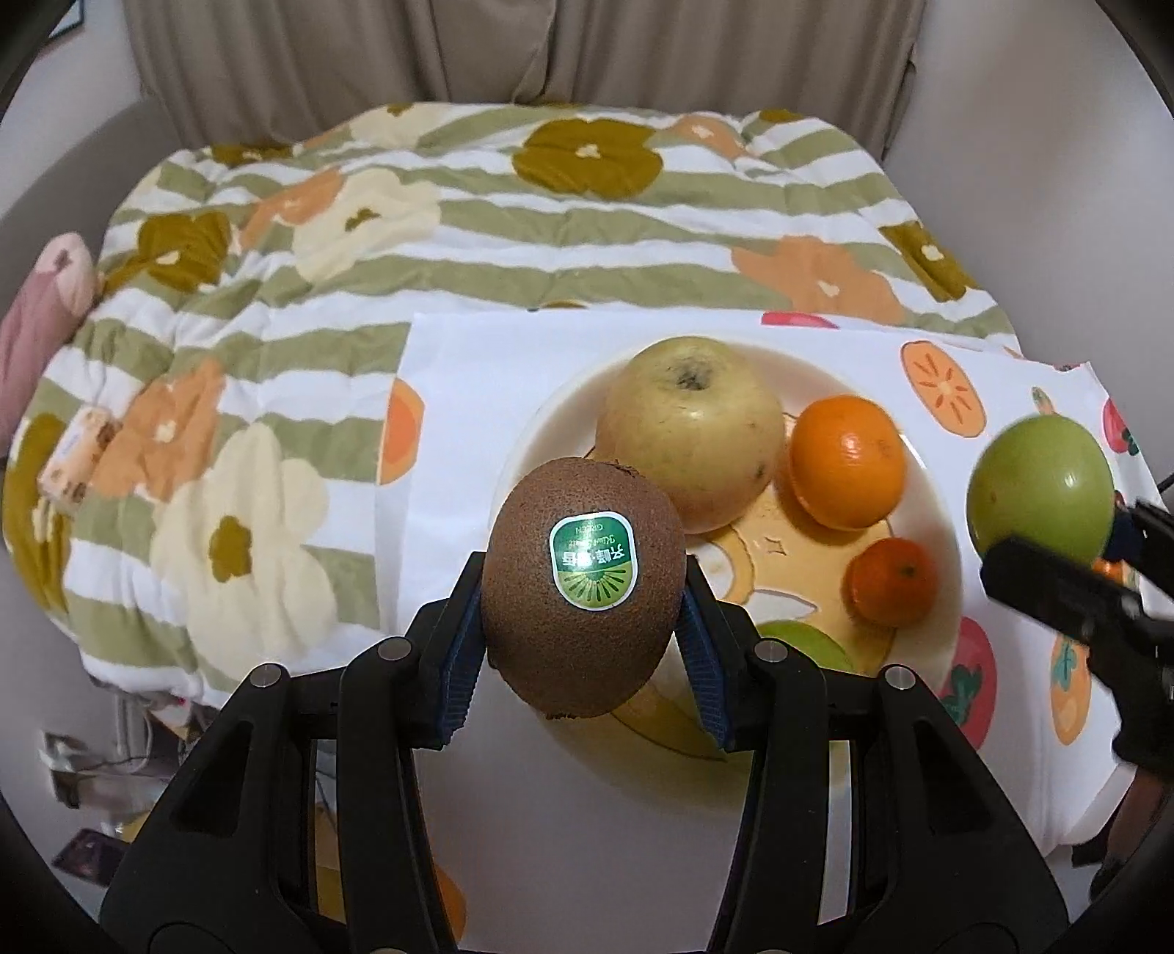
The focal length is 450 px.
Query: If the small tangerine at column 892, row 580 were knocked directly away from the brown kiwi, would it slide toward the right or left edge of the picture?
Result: Right
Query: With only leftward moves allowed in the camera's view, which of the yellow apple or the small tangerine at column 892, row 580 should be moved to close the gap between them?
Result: The small tangerine
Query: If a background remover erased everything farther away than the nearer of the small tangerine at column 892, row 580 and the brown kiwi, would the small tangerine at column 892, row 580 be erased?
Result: Yes
